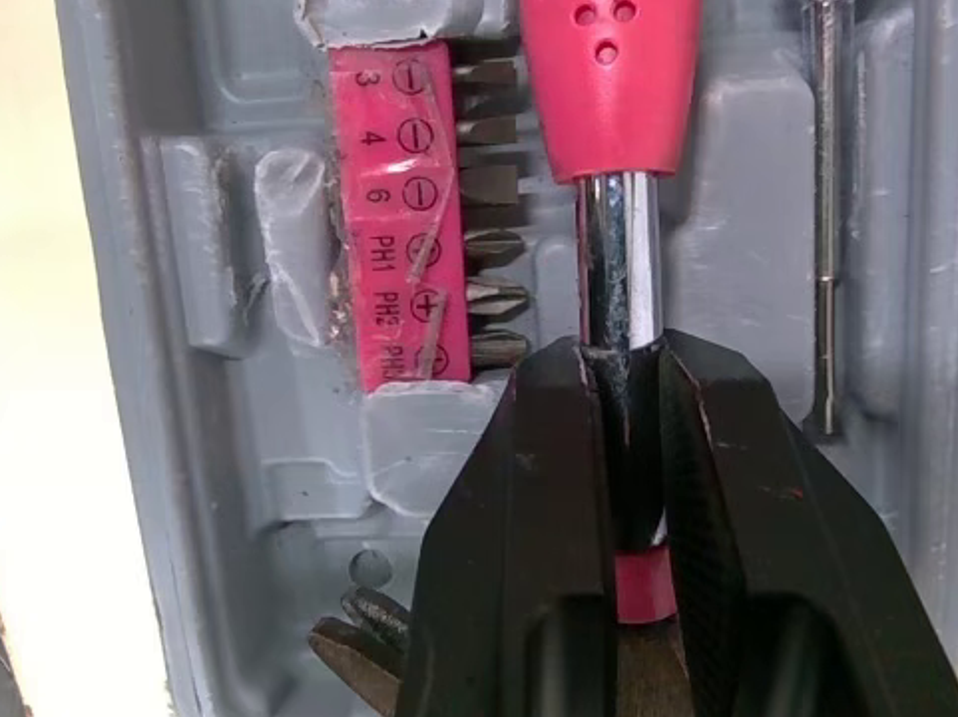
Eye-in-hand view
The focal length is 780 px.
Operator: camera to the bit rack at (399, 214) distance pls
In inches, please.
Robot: 4.1 in
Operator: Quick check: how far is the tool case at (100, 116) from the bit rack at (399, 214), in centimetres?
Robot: 4.3 cm
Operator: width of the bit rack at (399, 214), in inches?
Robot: 0.6 in
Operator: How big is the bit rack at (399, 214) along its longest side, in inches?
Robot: 1.8 in
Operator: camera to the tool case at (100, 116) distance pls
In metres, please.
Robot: 0.104 m
